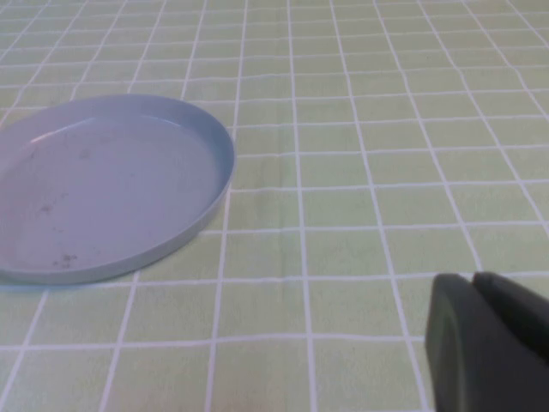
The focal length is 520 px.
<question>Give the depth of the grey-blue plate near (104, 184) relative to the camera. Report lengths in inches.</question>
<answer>14.6 in</answer>
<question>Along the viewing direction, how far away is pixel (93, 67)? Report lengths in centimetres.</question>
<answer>50.8 cm</answer>
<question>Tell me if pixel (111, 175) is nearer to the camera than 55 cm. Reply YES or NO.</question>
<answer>YES</answer>
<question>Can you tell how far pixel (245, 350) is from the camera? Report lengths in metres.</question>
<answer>0.268 m</answer>
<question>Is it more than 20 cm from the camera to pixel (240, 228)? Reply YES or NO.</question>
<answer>YES</answer>
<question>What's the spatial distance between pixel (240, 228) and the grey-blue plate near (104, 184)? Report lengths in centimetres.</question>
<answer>10.9 cm</answer>
